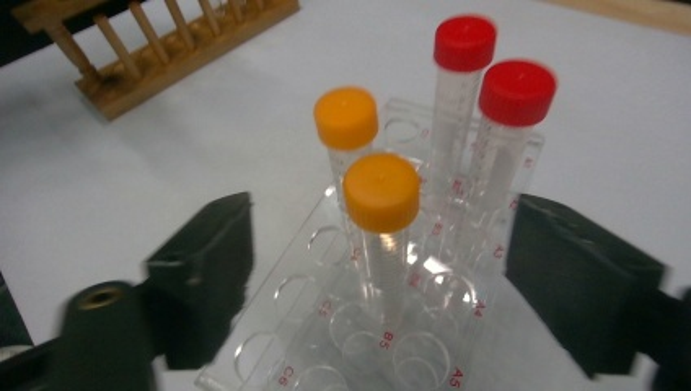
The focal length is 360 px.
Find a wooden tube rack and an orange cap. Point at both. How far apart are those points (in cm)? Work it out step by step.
Wooden tube rack: pixel (118, 85), depth ≈ 33.3 cm
Orange cap: pixel (380, 180), depth ≈ 9.4 cm
Gap in the image plane ≈ 24.5 cm
Depth gap = 33.3 - 9.4 = 23.9 cm
Straight-line distance = √(gap in the image plane² + depth gap²) = √(24.5² + 23.9²) = 34.2 cm
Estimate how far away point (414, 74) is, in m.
0.315
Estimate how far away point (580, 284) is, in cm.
7.1
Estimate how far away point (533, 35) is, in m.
0.329
